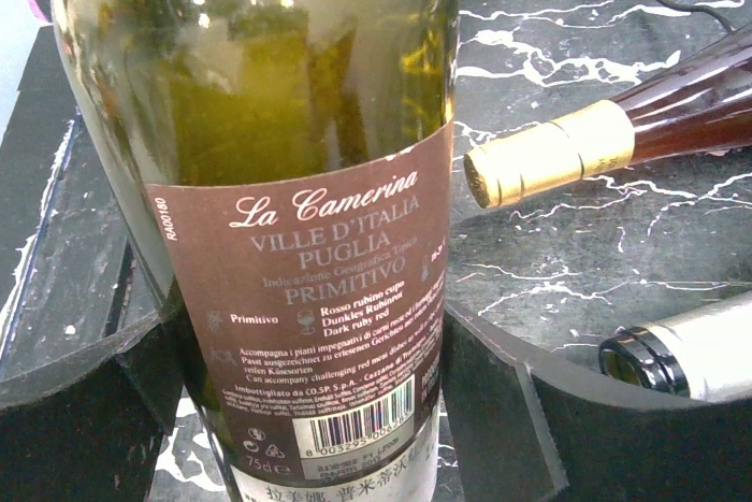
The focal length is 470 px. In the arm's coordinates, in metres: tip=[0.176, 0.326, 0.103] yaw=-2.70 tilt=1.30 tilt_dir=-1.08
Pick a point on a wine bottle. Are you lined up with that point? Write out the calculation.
Wine bottle: at (696, 356)
Where the gripper would land, going straight down: (313, 308)
Gap right in the picture ≈ 0.114 m
Gap up in the picture ≈ -0.019 m
Picture right, in the arm's axes = (cos(yaw), sin(yaw)) = (cos(-2.70), sin(-2.70)) = (-0.904, -0.427)
Picture up, in the arm's axes = (-sin(yaw), cos(yaw)) = (0.427, -0.904)
Move = gap right * picture right + gap up * picture up = 0.114 * (-0.904, -0.427) + (-0.019) * (0.427, -0.904) = (-0.111, -0.032) m
Target = tip + move = (0.176, 0.326) + (-0.111, -0.032) = (0.065, 0.294) m
Distance to move = sqrt((-0.111)^2 + (-0.032)^2) = 0.116 m
Lined up (within 0.02 m)? 0.116 >= 0.02, so no
